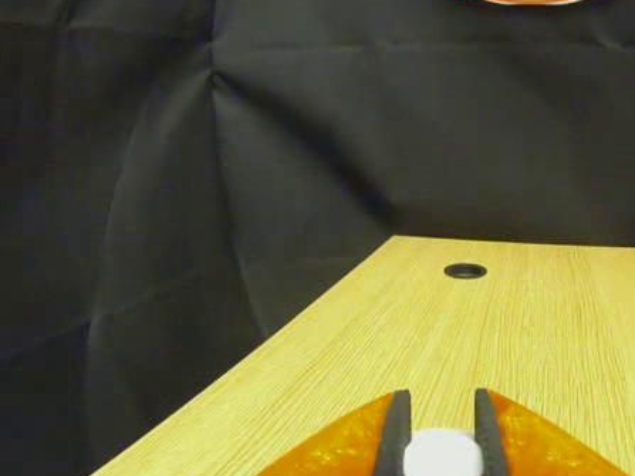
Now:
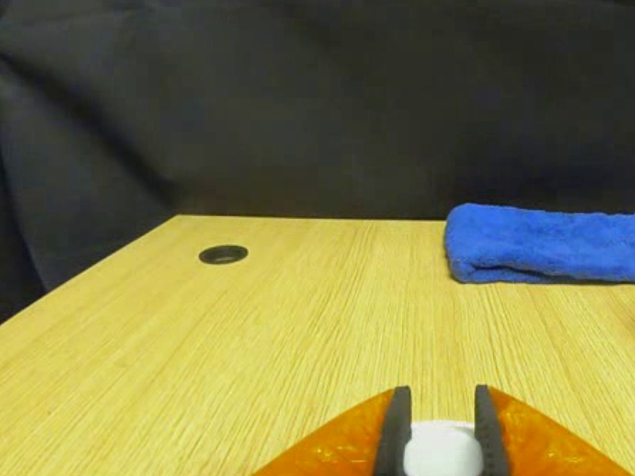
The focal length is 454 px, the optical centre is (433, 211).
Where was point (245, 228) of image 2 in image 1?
[467, 248]
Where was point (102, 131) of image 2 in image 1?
[332, 155]
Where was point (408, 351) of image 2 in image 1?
out of view
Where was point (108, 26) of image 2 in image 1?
[339, 59]
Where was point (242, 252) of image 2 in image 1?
[480, 269]
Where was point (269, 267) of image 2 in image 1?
[513, 281]
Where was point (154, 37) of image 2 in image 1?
[390, 74]
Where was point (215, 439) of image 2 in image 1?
[551, 410]
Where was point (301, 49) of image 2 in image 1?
[532, 95]
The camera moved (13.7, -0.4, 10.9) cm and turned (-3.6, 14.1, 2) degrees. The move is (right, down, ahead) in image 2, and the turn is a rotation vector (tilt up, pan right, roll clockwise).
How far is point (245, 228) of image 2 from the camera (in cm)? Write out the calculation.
Match in image 1: (467, 248)
Lens distortion: too large to triangulate
Depth by eye ≈ 55.0 cm
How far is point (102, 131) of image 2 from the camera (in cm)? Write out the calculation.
Match in image 1: (332, 155)
Lens distortion: too large to triangulate
Depth by eye ≈ 49.2 cm
